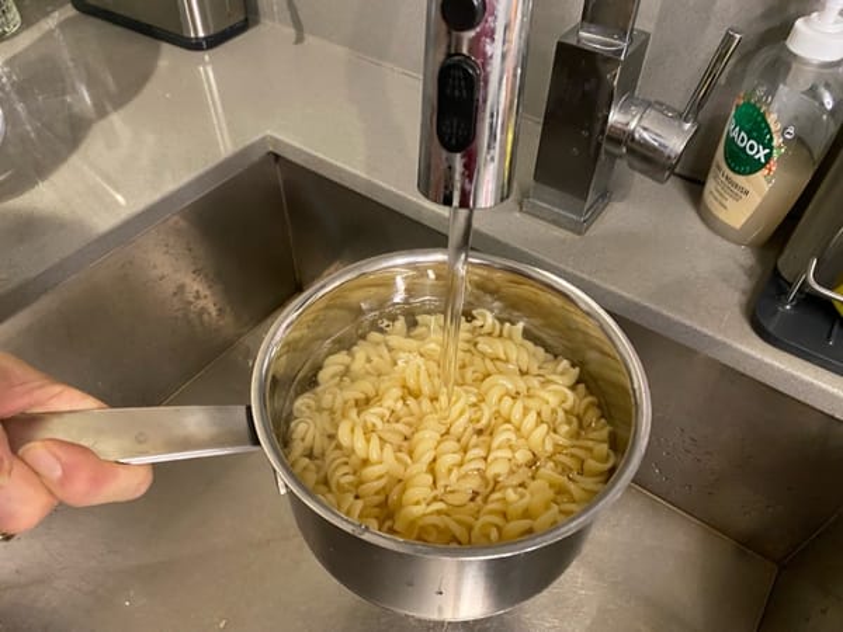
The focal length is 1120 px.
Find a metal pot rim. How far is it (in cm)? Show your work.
Location: (451, 549)
Opposite edges: (252, 381), (648, 437)
Span in pixels = √((648 - 252)² + (437 - 381)²) = 400 px
Physical span ≈ 18.5 cm
Depth = focal length × physical span / span in pixels = 1120 × 18.5 / 400 = 51.8 cm
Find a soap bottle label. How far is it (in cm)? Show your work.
Location: (743, 163)
Opposite edges: (727, 222), (760, 106)
Span in pixels = √((760 - 727)² + (222 - 106)²) = 121 px
Physical span ≈ 6.5 cm
Depth = focal length × physical span / span in pixels = 1120 × 6.5 / 121 = 60.2 cm
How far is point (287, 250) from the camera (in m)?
0.788
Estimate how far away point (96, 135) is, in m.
0.714
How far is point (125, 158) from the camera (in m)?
0.690
